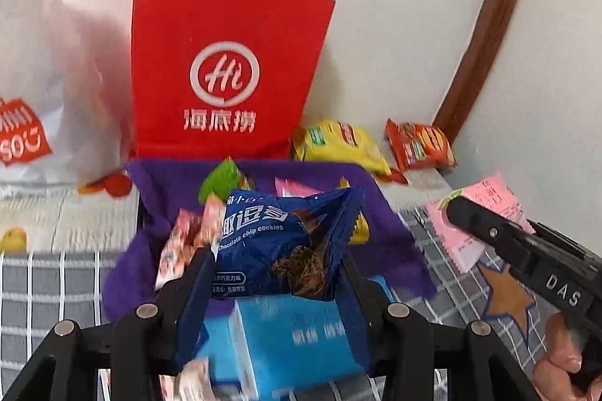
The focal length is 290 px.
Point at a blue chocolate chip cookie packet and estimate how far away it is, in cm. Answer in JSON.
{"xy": [277, 246], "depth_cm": 11.5}
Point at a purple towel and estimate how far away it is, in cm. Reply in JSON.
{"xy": [167, 184], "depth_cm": 36.7}
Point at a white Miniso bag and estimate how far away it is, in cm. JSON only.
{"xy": [25, 109], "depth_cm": 22.8}
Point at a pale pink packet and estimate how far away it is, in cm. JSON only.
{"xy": [490, 192], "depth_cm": 15.3}
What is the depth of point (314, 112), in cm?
54.8
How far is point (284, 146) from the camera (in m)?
0.43
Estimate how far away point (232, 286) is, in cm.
11.4
